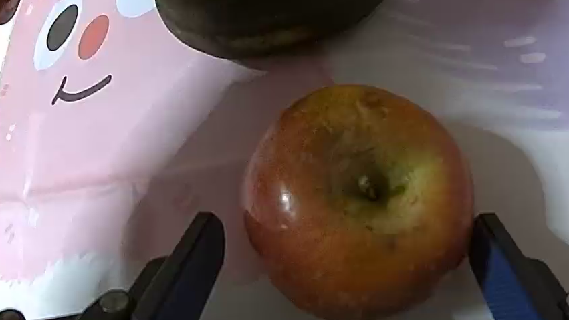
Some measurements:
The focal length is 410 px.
Input: Against the red apple as a reference, what is the depth of the blackened banana relative to the camera? Answer farther or closer.
Output: farther
Input: The blackened banana won't move. To reach it, does the red apple go up or down in the image?
Output: up
Input: If the gripper fingers can only open to 10 centimeters, is the red apple narrow enough to fit between them? Write 1 for yes and 0 for no.
Output: 1
